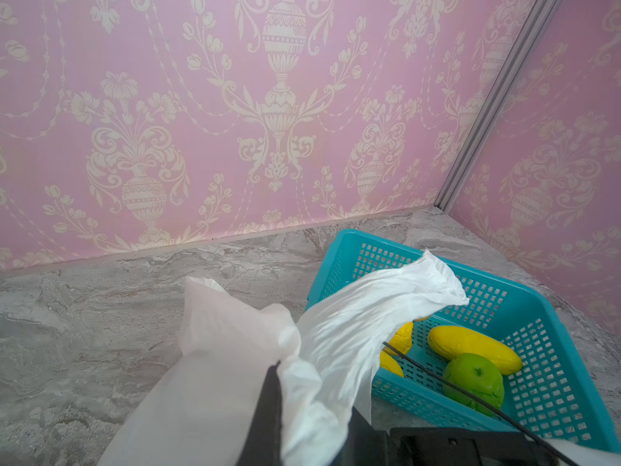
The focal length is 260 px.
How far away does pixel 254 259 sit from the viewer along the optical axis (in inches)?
23.27

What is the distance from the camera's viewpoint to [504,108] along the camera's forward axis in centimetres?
77.3

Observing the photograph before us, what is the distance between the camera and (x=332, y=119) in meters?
0.61

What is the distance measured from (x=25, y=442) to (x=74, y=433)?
5.2 cm

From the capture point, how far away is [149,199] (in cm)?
51.6

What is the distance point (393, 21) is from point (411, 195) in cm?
47.5

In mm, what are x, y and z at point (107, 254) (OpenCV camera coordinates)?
(-458, 45, 542)

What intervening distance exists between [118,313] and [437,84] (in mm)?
845

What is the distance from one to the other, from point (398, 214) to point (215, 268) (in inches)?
23.10

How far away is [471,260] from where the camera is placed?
72.4cm

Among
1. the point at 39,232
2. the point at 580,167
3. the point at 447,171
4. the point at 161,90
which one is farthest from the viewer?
the point at 447,171

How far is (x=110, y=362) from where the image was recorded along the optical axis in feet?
1.20

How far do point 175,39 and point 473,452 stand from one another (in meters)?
0.57

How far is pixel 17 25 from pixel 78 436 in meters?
0.51

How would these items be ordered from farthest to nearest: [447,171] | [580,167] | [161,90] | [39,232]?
[447,171] → [580,167] → [39,232] → [161,90]

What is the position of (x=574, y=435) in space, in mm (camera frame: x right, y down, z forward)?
(316, 230, 356)

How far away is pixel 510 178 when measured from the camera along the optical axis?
787 millimetres

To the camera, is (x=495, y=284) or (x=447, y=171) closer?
(x=495, y=284)

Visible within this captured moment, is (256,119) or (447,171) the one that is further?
(447,171)

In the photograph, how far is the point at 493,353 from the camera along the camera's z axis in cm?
46.1

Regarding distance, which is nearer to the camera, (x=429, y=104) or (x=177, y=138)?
(x=177, y=138)

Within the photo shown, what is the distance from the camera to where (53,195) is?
43.3 cm

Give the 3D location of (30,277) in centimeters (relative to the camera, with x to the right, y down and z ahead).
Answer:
(-53.7, 8.0, 44.4)
